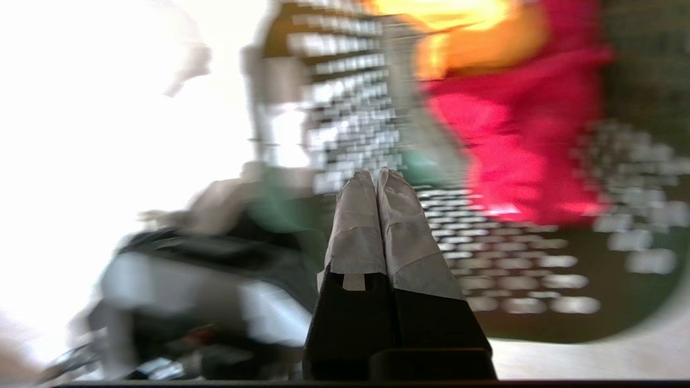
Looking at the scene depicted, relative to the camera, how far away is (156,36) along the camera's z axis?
624 millimetres

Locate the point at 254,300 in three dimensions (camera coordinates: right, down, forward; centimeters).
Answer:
(-11.4, 13.4, 43.9)

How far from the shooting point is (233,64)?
0.604 metres

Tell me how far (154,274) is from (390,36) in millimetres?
436

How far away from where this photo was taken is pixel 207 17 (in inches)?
23.09

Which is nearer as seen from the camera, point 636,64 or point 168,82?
point 636,64

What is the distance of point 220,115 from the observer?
2.121ft

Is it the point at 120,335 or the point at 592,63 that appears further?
the point at 120,335

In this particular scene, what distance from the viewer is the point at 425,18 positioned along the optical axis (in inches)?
15.05

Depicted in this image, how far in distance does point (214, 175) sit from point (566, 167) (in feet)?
1.974

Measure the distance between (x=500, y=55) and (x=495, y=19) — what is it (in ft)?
0.117

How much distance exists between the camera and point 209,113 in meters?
0.652

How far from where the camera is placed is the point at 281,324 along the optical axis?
0.438 metres

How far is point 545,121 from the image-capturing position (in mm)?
332

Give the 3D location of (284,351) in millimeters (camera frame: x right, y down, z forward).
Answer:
(-78, 201, 446)

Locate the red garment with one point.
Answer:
(512,134)

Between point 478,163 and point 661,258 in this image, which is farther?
point 478,163

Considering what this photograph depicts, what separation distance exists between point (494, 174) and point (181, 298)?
16.59 inches
